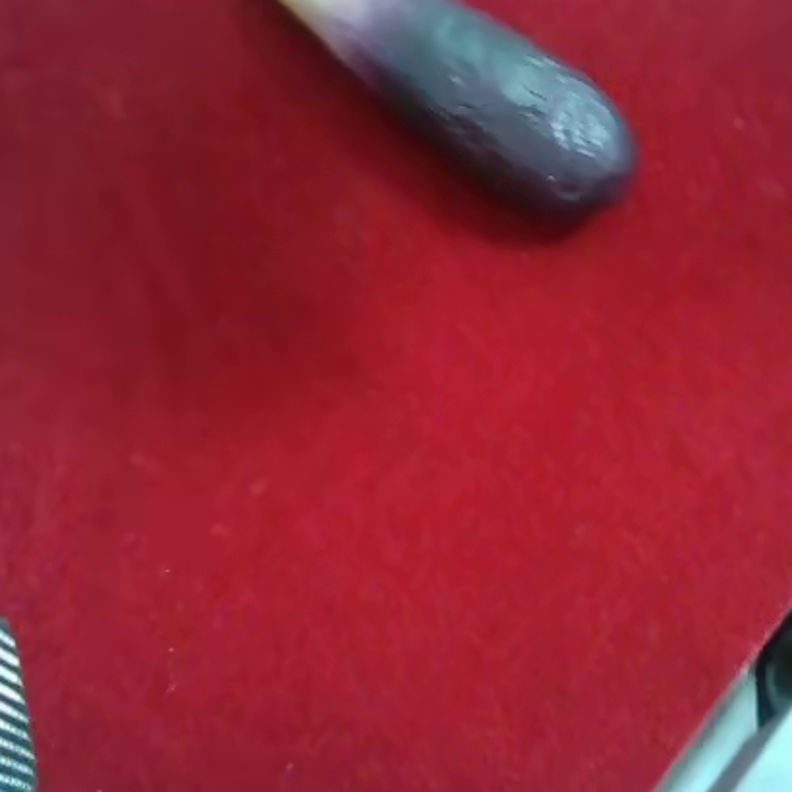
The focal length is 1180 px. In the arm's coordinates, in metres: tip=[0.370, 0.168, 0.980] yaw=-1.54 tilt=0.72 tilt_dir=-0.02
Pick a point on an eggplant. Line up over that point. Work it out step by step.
Eggplant: pixel (478, 89)
Going straight down, the gripper lands at: (444, 753)
Gap right in the image ~ 0.014 m
Gap up in the image ~ 0.192 m
Image right, in the arm's axes = (cos(yaw), sin(yaw)) = (cos(-1.54), sin(-1.54)) = (0.031, -1.000)
Image up, in the arm's axes = (-sin(yaw), cos(yaw)) = (1.000, 0.031)
Move = gap right * image right + gap up * image up = 0.014 * (0.031, -1.000) + 0.192 * (1.000, 0.031) = (0.192, -0.008) m
Target = tip + move = (0.370, 0.168) + (0.192, -0.008) = (0.562, 0.160) m
Distance to move = sqrt(0.192**2 + (-0.008)**2) = 0.192 m
Already lined up (within 0.02 m)? 0.192 >= 0.02, so no
